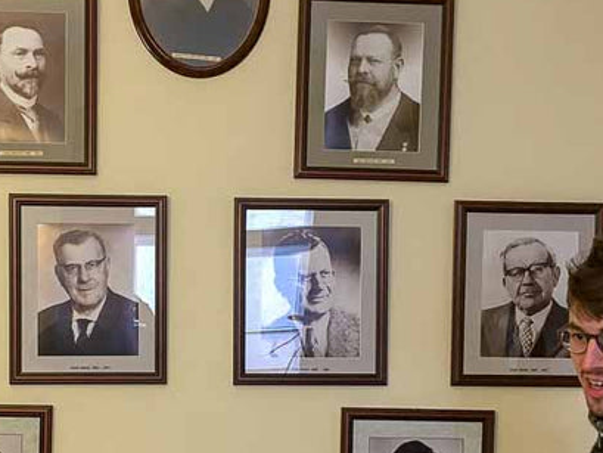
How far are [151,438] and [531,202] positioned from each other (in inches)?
35.4

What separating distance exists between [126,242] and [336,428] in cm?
56

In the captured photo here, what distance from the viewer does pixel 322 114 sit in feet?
7.19

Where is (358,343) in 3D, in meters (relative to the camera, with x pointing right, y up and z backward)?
(0.11, -0.23, -2.16)

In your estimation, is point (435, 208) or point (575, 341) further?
point (435, 208)

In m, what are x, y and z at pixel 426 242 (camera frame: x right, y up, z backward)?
(0.25, -0.04, -2.22)

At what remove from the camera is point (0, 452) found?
2025 mm

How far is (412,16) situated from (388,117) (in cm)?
21

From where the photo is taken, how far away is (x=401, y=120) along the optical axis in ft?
7.28

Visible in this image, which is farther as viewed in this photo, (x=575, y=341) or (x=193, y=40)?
(x=193, y=40)

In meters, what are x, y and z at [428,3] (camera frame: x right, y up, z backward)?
(0.25, 0.44, -2.25)

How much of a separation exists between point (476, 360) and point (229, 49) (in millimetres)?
793

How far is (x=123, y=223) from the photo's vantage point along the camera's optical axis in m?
2.11

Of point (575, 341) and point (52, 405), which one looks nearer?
point (575, 341)

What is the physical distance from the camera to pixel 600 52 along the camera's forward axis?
2.31m

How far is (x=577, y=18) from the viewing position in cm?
231

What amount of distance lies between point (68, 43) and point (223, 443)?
843 millimetres

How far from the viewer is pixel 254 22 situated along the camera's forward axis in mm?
2182

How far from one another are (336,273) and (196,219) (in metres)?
0.30

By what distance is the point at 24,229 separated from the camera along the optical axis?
2.07 metres

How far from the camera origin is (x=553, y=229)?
225 cm
